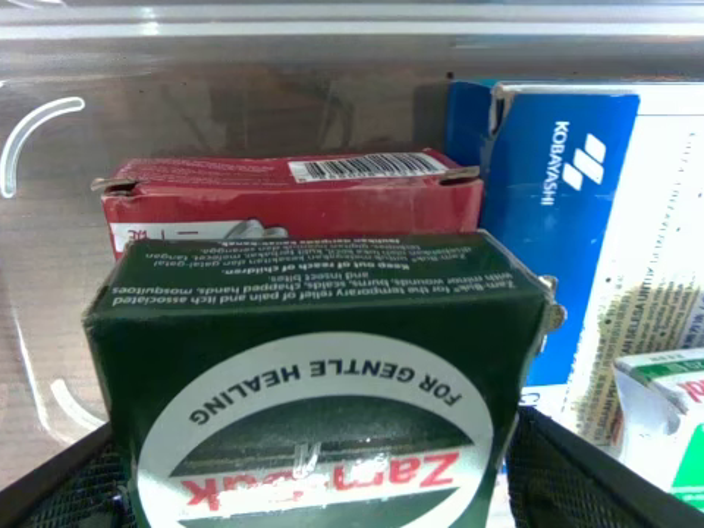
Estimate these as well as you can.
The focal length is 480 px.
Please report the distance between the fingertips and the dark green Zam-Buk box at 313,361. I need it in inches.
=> 1.5 inches
